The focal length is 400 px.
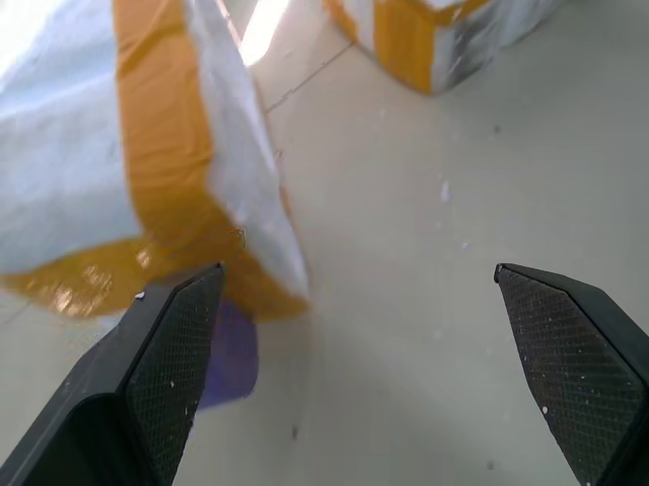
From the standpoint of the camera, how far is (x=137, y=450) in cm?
6.1

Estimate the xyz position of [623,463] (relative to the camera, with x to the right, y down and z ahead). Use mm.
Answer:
(47, 35, 62)

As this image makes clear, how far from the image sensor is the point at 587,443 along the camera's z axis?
0.07 meters

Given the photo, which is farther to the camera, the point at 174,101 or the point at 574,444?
the point at 174,101

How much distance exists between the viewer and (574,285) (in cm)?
7.9

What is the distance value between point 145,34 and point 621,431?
19.8cm

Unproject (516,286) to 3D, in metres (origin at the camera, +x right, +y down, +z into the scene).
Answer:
(0.045, 0.010, 0.094)

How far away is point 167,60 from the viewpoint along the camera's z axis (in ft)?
0.52

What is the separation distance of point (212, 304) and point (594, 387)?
0.08 meters

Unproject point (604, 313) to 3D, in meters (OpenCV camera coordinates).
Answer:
(0.050, 0.012, 0.070)

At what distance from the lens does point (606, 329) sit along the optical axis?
0.217 feet

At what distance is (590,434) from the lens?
68mm

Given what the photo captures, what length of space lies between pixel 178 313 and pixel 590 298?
7.7cm

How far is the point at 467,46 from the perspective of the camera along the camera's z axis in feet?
1.01

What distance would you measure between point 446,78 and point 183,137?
0.26m

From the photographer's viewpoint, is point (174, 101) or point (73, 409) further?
point (174, 101)

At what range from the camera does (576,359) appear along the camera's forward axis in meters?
0.07

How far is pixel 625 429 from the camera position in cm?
6.1

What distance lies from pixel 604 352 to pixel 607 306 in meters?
0.01

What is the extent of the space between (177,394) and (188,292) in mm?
20

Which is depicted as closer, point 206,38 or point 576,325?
point 576,325
